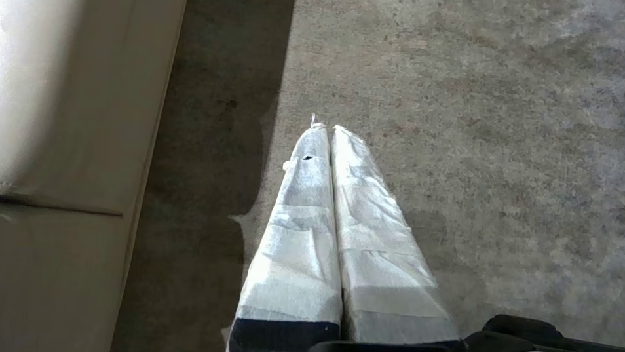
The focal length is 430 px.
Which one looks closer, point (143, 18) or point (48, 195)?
point (48, 195)

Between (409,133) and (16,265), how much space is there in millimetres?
553

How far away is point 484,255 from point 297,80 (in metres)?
0.388

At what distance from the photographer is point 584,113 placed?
0.705 metres

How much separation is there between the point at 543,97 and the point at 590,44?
13.0 cm

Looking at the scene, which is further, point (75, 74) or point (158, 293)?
point (158, 293)

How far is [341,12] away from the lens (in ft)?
2.255

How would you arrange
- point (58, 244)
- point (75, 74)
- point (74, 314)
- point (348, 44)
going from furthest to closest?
point (348, 44) → point (74, 314) → point (58, 244) → point (75, 74)

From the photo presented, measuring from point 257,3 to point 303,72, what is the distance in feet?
0.446

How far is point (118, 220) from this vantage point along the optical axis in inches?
16.27

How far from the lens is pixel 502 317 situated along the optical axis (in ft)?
1.990

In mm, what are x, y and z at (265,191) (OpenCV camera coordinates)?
(-71, 23, 634)

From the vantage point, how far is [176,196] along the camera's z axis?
617 mm

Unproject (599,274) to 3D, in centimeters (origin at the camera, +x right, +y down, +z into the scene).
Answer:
(43.2, 14.9, 67.3)

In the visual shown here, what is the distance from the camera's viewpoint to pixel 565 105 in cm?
70.4

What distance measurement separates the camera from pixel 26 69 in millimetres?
216

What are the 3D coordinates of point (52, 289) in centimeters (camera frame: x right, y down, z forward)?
(-18.0, 7.8, 28.5)

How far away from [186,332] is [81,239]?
31.7cm

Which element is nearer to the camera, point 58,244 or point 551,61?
point 58,244

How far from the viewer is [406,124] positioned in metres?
0.673

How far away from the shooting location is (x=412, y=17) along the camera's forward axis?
699 millimetres

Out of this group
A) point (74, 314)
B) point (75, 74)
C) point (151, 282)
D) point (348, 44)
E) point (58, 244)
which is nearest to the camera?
point (75, 74)

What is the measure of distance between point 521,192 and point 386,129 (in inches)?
9.03
